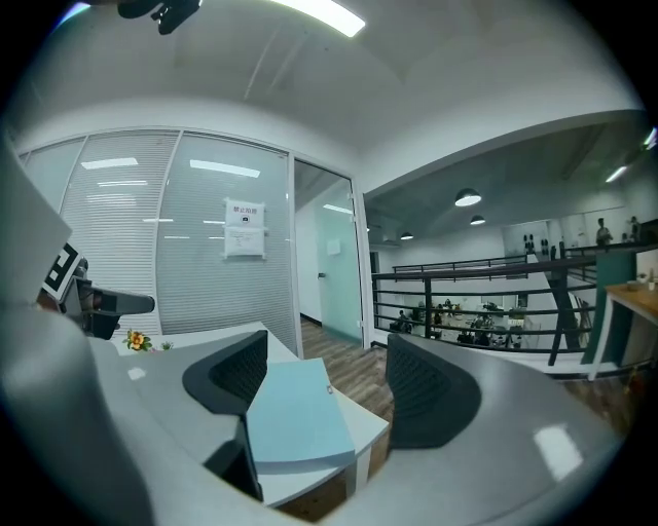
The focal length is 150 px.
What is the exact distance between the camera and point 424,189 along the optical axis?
3511 mm

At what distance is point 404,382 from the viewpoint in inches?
2.48

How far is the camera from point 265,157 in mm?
1286

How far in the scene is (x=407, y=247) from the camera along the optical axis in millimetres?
6010

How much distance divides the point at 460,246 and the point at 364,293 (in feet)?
16.186

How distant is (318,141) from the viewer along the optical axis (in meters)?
1.661

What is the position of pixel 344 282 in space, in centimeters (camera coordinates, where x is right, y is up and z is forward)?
(23.2, -31.0, 208.7)

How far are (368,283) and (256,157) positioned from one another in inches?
72.18

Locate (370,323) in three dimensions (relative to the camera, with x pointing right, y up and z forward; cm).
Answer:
(54.3, -81.3, 185.9)

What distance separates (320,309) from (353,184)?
2019mm

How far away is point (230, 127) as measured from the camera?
1.068 meters

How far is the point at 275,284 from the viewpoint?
50.19 inches

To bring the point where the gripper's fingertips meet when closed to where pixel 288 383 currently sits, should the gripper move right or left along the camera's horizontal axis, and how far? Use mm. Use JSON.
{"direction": "left", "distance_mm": 92}

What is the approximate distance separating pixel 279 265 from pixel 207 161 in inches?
43.12

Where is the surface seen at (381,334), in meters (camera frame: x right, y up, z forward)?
(0.733, -1.021, 1.930)

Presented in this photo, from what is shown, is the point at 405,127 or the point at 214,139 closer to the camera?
the point at 214,139

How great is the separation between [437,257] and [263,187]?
5.958m

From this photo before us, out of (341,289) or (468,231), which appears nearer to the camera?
(341,289)

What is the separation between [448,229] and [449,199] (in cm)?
146.0

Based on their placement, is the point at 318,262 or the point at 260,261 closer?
the point at 260,261

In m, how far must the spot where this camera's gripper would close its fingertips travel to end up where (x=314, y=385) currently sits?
0.332

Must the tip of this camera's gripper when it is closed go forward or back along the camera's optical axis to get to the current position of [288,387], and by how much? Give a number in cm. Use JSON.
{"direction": "forward", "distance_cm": 20.3}

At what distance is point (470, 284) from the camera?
4208 millimetres

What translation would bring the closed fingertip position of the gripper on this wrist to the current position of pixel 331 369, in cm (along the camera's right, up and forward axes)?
(4.6, -111.2, 133.8)

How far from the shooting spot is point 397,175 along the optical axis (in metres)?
1.644

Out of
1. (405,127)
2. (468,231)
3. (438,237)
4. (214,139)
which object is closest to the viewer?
(214,139)

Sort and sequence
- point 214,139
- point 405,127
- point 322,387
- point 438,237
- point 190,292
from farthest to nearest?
point 438,237 → point 405,127 → point 214,139 → point 190,292 → point 322,387
